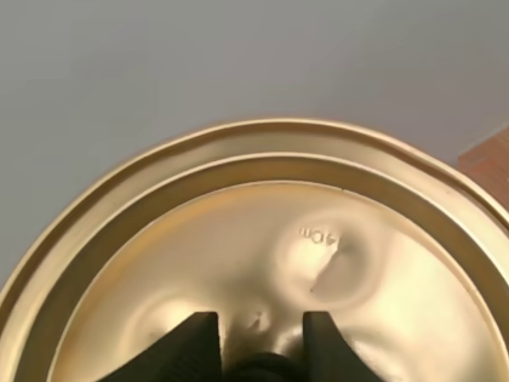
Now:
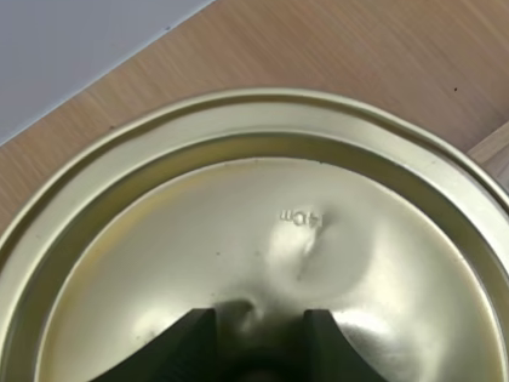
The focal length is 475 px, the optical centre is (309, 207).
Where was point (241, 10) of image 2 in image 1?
hidden
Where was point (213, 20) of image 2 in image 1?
hidden
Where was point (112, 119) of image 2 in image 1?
hidden
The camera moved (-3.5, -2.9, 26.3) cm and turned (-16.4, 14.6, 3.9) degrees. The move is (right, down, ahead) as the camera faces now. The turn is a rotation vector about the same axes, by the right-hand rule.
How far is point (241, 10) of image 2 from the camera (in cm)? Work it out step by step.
Same point in image 1: hidden, so can't triangulate
Depth ≈ 25.0 cm
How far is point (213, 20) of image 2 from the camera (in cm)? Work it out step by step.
Same point in image 1: hidden, so can't triangulate
Depth ≈ 24.9 cm
